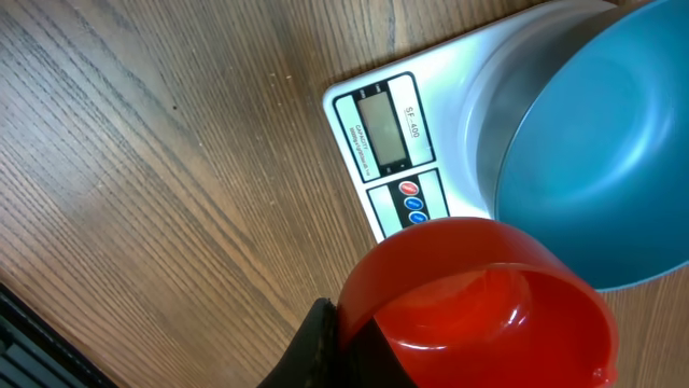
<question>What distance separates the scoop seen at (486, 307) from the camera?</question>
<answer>~4.1 inches.</answer>
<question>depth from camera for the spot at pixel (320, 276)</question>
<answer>~12.6 inches.</answer>
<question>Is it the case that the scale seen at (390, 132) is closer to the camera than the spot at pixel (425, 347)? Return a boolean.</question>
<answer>False</answer>
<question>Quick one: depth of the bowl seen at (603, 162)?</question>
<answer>~9.6 inches.</answer>
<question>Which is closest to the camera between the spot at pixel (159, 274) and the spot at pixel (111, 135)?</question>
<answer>The spot at pixel (111, 135).</answer>
